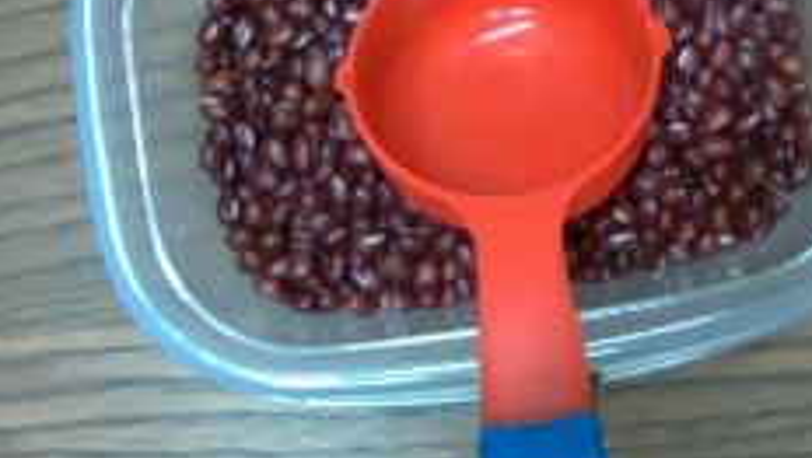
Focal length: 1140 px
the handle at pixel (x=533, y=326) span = 1.6 inches
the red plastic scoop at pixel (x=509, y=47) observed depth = 10.0 inches
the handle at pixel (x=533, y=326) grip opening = 0.7 inches
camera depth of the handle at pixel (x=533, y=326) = 8.1 inches
